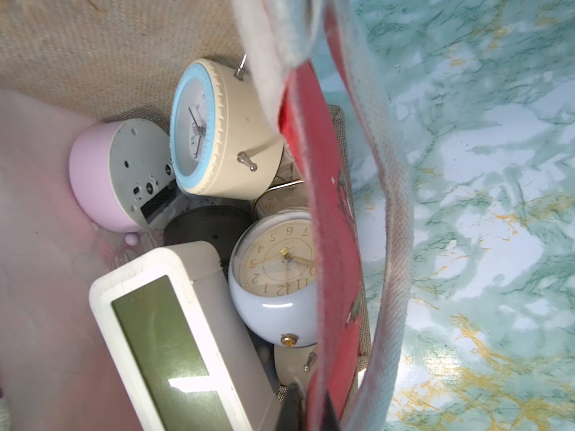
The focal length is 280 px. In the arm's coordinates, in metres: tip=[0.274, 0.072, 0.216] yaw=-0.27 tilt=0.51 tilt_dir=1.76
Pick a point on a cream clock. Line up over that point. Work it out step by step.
Cream clock: at (227, 147)
Spot straight below the gripper: (337, 290)
Offset right in the image ≈ -0.058 m
Offset up in the image ≈ 0.104 m
Image right, in the arm's axes = (cos(yaw), sin(yaw)) = (cos(-0.27), sin(-0.27)) = (0.964, -0.267)
Image up, in the arm's axes = (-sin(yaw), cos(yaw)) = (0.267, 0.964)
Move = offset right × image right + offset up × image up = -0.058 × (0.964, -0.267) + 0.104 × (0.267, 0.964) = (-0.028, 0.116) m
Goal = tip + move = (0.274, 0.072) + (-0.028, 0.116) = (0.246, 0.188) m
Distance to move = √((-0.028)² + 0.116²) = 0.119 m
Lined up before moving (within 0.02 m)? 0.119 ≥ 0.02, so no
